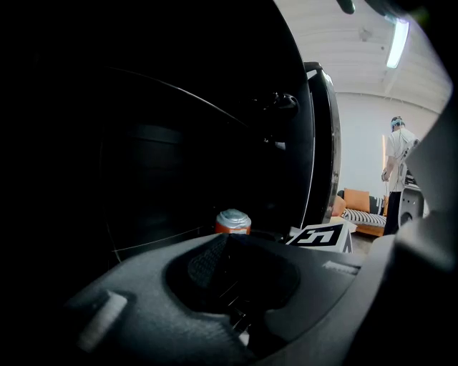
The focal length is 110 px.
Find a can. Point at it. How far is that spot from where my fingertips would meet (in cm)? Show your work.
Where the fingertips would meet: at (236, 231), depth ≈ 11.0 cm
Can: at (232, 221), depth ≈ 18.0 cm
Ahead = object depth - fingertip depth = 18.0 - 11.0 = 7.0 cm
Right of the fingertips ≈ -0.1 cm
Down from the fingertips ≈ 1.5 cm
Total distance = √(ahead² + right² + down²) = √(7.0² + (-0.1)² + 1.5²) = 7.2 cm
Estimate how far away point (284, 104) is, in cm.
15.9
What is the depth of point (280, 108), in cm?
16.5
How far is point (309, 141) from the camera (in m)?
0.169
